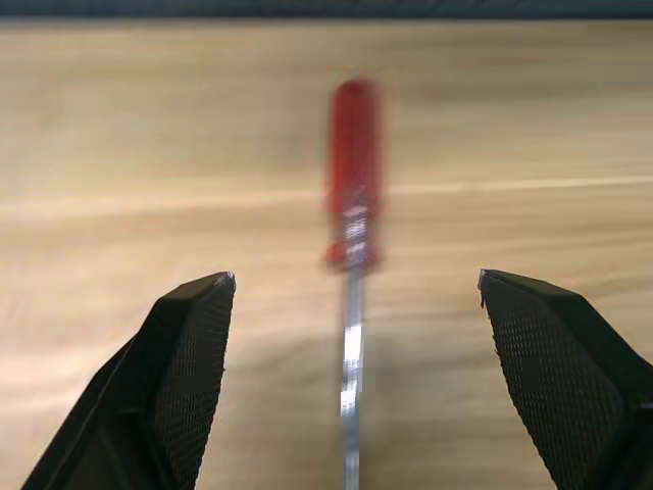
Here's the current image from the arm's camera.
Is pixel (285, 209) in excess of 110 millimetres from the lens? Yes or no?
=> Yes.
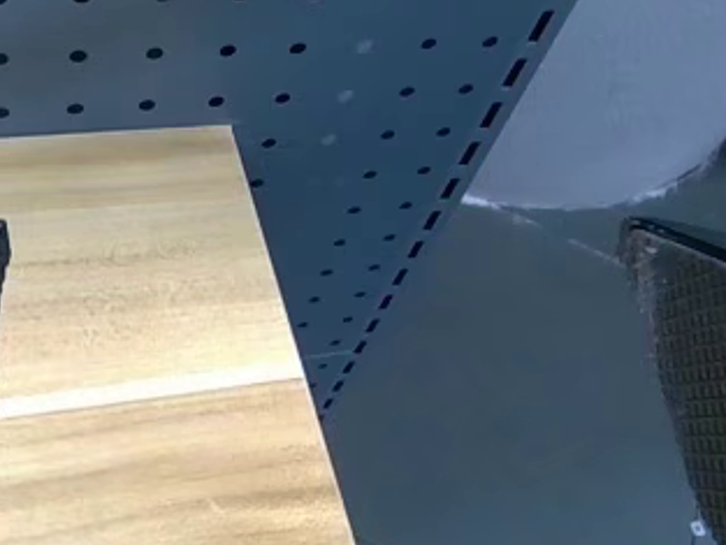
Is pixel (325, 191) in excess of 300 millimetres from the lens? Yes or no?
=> Yes.
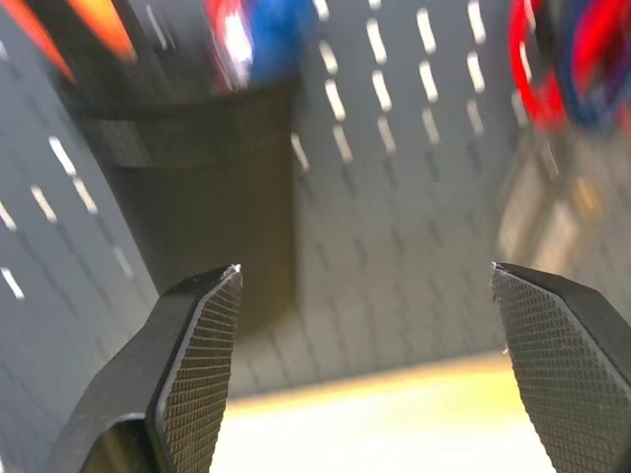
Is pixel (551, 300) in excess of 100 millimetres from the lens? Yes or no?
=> No.
